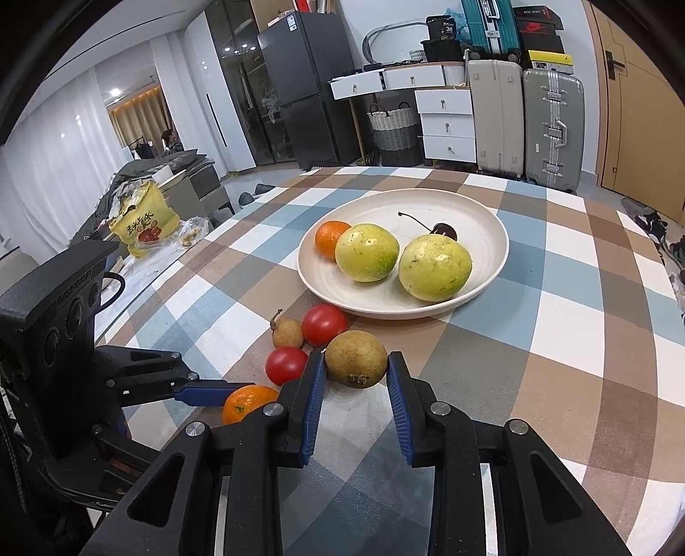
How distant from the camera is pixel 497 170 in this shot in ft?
4.167

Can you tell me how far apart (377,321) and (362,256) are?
0.051 m

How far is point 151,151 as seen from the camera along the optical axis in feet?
8.777

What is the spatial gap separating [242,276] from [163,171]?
1471mm

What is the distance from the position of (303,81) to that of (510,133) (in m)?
1.530

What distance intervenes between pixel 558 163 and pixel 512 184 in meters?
1.188

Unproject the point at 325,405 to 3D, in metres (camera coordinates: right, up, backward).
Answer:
(-0.020, -0.071, -0.161)

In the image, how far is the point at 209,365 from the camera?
20.5 centimetres

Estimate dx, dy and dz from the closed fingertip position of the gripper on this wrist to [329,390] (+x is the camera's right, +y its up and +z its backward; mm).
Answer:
(-19, -26, -39)

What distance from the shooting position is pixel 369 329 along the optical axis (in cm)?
19.8

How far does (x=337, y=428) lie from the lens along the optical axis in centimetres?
14.7

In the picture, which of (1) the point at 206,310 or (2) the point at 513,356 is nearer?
(2) the point at 513,356

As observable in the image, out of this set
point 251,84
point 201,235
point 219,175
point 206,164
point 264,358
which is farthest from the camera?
point 219,175

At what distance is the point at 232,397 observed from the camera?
13.9 cm

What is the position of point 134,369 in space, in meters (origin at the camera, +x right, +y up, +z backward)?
(-0.156, -0.052, -0.132)

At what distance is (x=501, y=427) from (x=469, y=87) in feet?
5.344

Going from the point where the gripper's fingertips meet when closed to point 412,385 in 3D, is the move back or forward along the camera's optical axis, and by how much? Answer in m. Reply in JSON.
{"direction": "back", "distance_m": 0.035}

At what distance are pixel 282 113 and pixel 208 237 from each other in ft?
6.895

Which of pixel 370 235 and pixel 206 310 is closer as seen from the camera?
pixel 370 235

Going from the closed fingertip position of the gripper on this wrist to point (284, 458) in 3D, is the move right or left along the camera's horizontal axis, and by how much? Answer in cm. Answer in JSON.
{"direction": "left", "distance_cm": 2.3}

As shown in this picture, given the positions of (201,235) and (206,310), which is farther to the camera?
(201,235)

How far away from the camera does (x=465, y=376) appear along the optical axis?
0.503 feet

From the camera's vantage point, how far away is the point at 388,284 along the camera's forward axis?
8.82 inches

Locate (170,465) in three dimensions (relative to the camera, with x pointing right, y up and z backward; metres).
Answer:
(-0.053, -0.049, -0.050)

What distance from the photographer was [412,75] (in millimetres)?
1121

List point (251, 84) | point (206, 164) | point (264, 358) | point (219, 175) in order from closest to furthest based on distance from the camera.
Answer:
point (264, 358), point (206, 164), point (251, 84), point (219, 175)

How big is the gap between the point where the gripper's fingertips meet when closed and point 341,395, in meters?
0.046
